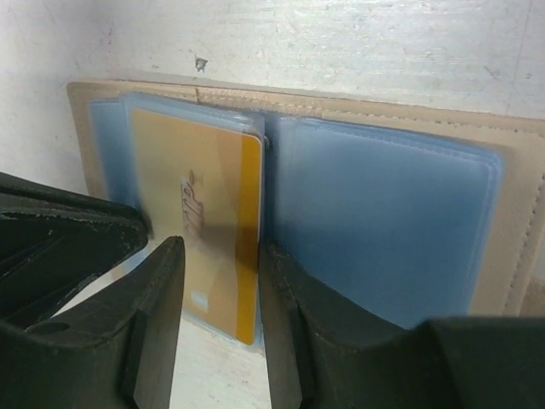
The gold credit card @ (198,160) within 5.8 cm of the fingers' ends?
Yes
